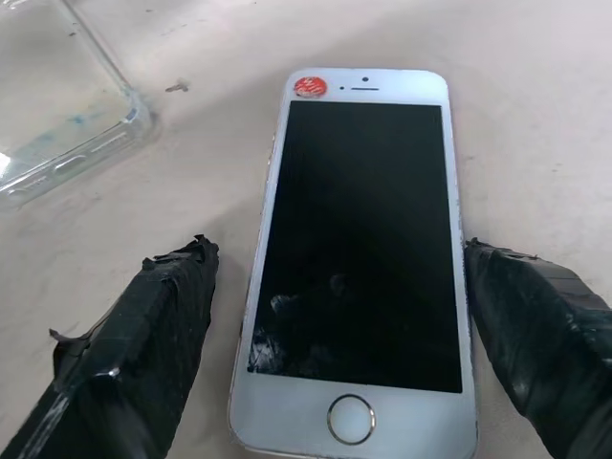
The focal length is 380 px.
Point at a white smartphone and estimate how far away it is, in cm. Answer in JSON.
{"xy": [359, 258], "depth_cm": 9.7}
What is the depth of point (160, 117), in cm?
13.4
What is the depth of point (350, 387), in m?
0.083
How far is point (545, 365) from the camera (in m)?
0.065
